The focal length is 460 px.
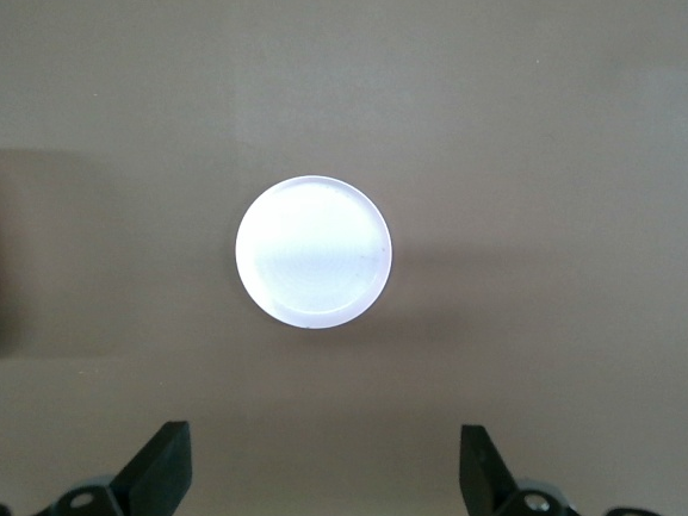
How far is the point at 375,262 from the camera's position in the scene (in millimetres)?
565

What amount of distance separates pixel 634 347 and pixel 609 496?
8.86 inches

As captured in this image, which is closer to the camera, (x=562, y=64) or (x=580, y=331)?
(x=562, y=64)

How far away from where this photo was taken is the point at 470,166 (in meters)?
0.547

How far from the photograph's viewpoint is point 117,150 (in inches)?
21.66

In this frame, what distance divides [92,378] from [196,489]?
20.6 cm

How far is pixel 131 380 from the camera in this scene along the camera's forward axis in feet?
1.986

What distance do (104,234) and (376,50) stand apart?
390 mm

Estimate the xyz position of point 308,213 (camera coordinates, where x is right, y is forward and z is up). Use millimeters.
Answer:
(-43, 559, 53)

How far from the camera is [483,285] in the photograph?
574 millimetres

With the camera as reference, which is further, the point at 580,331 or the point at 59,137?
the point at 580,331

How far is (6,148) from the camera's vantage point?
0.551 meters

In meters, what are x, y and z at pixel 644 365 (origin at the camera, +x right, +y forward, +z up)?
(0.399, 0.591, -0.143)

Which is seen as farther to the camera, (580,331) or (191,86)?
(580,331)

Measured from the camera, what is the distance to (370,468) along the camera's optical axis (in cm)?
62.4

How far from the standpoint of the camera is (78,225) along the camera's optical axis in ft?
1.863

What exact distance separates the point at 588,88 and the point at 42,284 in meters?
0.701

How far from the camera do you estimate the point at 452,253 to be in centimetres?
56.7

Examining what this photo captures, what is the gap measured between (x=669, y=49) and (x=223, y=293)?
23.67 inches

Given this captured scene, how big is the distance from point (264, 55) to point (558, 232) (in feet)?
1.340

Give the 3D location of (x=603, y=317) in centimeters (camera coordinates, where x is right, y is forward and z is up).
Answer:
(33.6, 58.0, -7.7)
